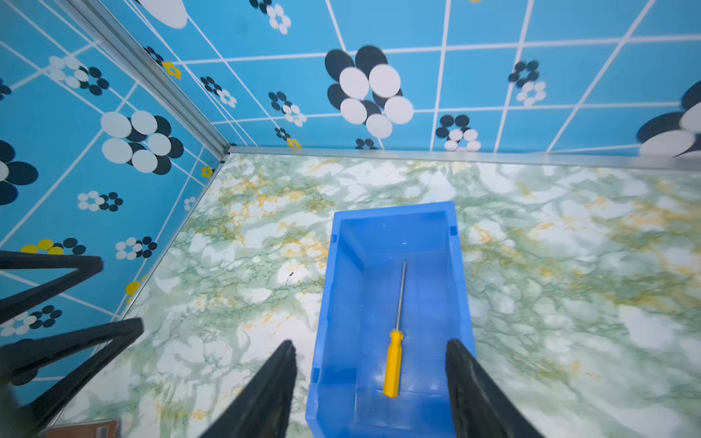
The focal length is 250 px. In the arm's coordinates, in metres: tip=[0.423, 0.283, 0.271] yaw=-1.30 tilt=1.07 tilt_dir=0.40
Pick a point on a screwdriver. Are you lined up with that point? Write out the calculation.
Screwdriver: at (393, 373)
Where the gripper would land if lowered straight down: (405, 381)
Error right in the image ≈ -0.013 m
Error up in the image ≈ 0.007 m
Image right, in the arm's axes = (cos(yaw), sin(yaw)) = (cos(-1.30), sin(-1.30)) = (0.267, -0.964)
Image up, in the arm's axes = (-sin(yaw), cos(yaw)) = (0.964, 0.267)
Move = error right × image right + error up × image up = -0.013 × (0.267, -0.964) + 0.007 × (0.964, 0.267) = (0.003, 0.014) m
Goal = tip + move = (0.423, 0.283) + (0.003, 0.014) = (0.426, 0.297) m
Length of the move = √(0.003² + 0.014²) = 0.014 m
Lined up (within 0.02 m)? 0.014 < 0.02, so yes
